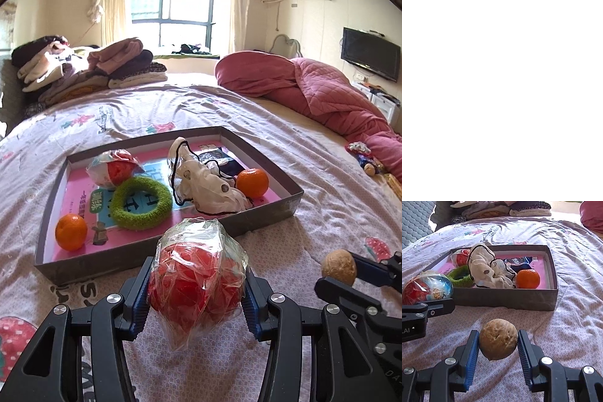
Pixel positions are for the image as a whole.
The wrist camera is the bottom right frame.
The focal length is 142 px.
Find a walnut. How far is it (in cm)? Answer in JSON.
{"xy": [498, 339], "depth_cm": 10.3}
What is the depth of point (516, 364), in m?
0.145
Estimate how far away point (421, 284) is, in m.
0.141
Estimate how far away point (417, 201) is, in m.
0.829
